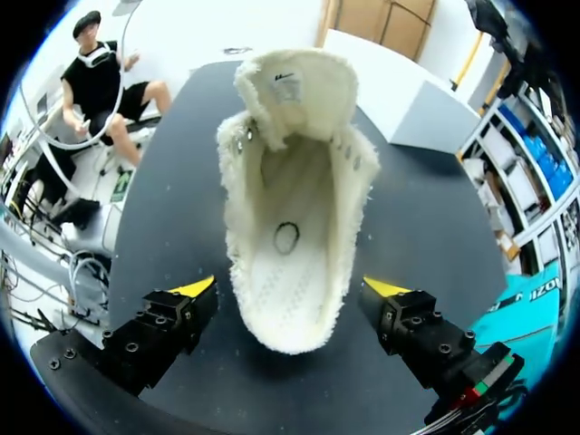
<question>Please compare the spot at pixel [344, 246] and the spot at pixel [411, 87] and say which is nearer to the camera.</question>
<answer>I'd say the spot at pixel [344, 246].</answer>
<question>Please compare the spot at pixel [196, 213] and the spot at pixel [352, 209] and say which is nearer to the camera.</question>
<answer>I'd say the spot at pixel [352, 209].</answer>
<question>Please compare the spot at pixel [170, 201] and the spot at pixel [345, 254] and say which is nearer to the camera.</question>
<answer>I'd say the spot at pixel [345, 254].</answer>
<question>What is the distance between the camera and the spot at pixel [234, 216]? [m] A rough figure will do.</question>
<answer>About 0.11 m from the camera.</answer>
